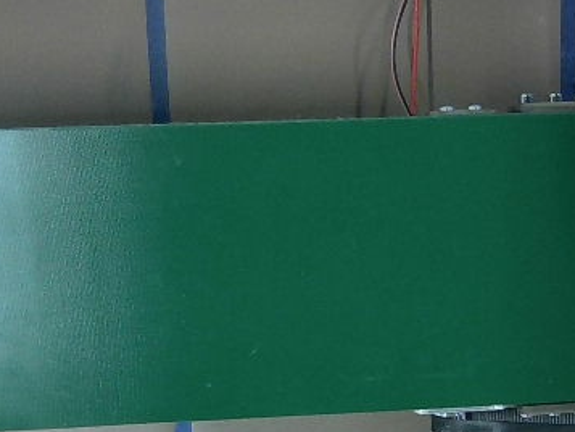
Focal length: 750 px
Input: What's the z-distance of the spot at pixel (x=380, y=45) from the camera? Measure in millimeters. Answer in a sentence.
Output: Looking through the camera, the spot at pixel (x=380, y=45) is about 437 millimetres away.
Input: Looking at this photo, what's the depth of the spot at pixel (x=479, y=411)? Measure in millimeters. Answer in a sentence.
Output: From where the picture was taken, the spot at pixel (x=479, y=411) is about 390 millimetres away.
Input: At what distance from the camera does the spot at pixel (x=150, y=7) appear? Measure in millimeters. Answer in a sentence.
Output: Seen from the camera, the spot at pixel (x=150, y=7) lies at a depth of 439 millimetres.
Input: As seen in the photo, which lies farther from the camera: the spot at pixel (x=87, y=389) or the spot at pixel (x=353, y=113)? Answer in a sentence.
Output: In terms of distance to the camera, between the spot at pixel (x=87, y=389) and the spot at pixel (x=353, y=113) the larger belongs to the spot at pixel (x=353, y=113).
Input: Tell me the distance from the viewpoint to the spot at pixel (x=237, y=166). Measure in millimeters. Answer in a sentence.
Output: The estimated depth of the spot at pixel (x=237, y=166) from the camera is 373 millimetres.
